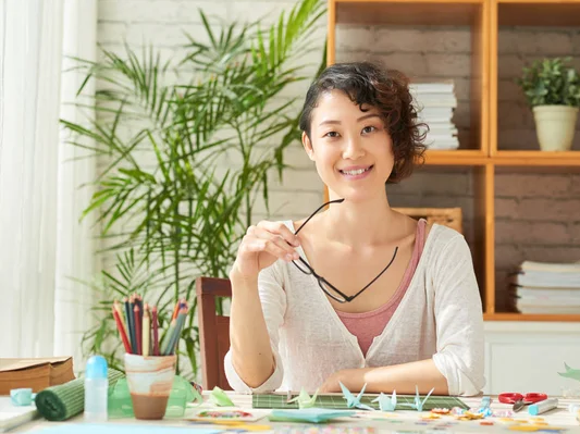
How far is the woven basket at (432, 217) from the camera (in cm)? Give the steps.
Edge pixels: (392, 208), (462, 231)
Actual span across the line of sight ≈ 18.2 cm
Span in pixels = √((462 − 392)² + (231 − 208)²) = 74 px
Focal length ≈ 1440 px
Distance from the camera = focal length × actual span / span in pixels = 1440 × 18.2 / 74 = 354.2 cm
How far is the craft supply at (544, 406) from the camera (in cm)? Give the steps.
Edge pixels: (527, 412), (558, 401)
Actual span across the line of sight ≈ 5.3 cm
Span in pixels = √((558 − 527)² + (412 − 401)²) = 33 px
Distance from the camera = focal length × actual span / span in pixels = 1440 × 5.3 / 33 = 231.3 cm
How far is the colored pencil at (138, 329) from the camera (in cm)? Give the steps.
Edge pixels: (137, 304), (140, 355)
Actual span across the line of sight ≈ 7.4 cm
Span in pixels = √((140 − 137)² + (355 − 304)²) = 51 px
Distance from the camera = focal length × actual span / span in pixels = 1440 × 7.4 / 51 = 208.9 cm
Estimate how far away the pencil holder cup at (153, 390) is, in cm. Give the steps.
Edge pixels: (149, 355), (149, 419)
Actual span across the line of sight ≈ 9.4 cm
Span in pixels = 419 − 355 = 64 px
Distance from the camera = focal length × actual span / span in pixels = 1440 × 9.4 / 64 = 211.5 cm
